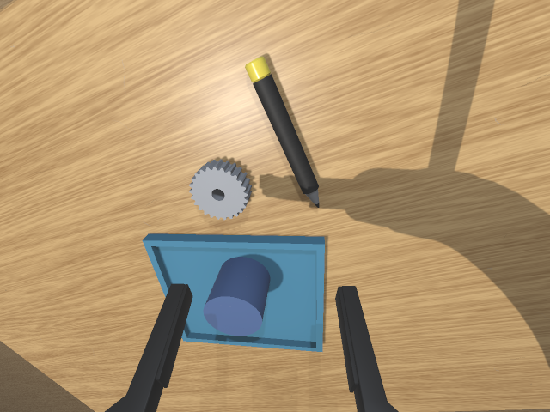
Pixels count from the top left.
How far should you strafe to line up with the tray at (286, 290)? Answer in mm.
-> right: 15 millimeters
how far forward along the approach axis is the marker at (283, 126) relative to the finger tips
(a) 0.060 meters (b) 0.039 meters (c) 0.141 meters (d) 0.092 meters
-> d
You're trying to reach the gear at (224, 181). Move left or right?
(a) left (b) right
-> a
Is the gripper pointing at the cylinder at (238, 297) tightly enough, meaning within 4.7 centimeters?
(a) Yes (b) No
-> b
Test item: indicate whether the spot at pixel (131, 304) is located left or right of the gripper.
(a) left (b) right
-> a
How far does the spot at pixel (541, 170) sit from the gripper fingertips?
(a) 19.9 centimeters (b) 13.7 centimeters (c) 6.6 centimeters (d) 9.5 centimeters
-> a
